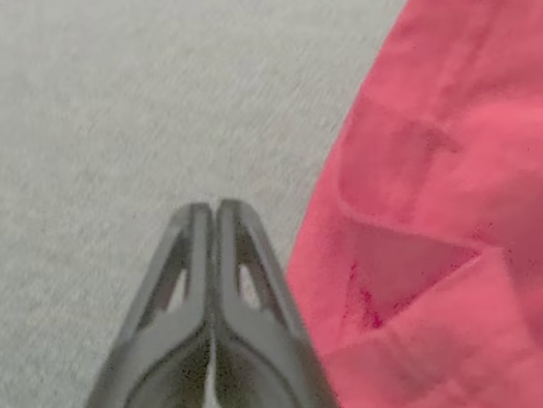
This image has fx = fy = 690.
Operator: the surface at (69, 268) further than 160 millimeters from cam
a) No b) Yes
Robot: b
Operator: the surface at (143, 140) further than 180 millimeters from cam
a) Yes b) No
Robot: a
Operator: the surface at (358, 238) further than 82 millimeters from cam
a) No b) Yes
Robot: b
Operator: the surface at (173, 28) further than 700 millimeters from cam
a) Yes b) No
Robot: b
Operator: the surface at (429, 21) further than 70 millimeters from cam
a) Yes b) No
Robot: a
